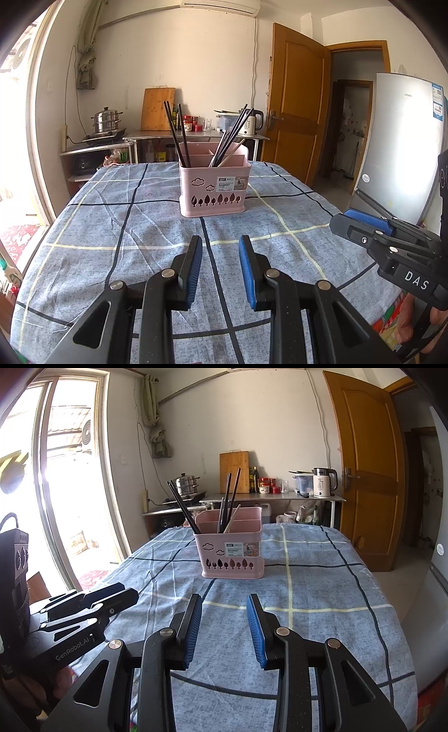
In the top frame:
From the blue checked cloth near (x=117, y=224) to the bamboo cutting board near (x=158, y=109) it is 149 cm.
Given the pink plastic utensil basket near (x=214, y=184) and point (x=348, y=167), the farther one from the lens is point (x=348, y=167).
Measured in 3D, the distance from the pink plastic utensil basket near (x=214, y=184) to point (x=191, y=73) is 161 cm.
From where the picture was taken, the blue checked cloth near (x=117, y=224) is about 31 cm away.
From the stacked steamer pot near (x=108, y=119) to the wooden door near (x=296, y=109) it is 174 cm.
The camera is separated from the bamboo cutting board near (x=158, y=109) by 143 cm.
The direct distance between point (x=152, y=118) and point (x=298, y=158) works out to 156 cm.
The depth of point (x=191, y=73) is 138 cm.
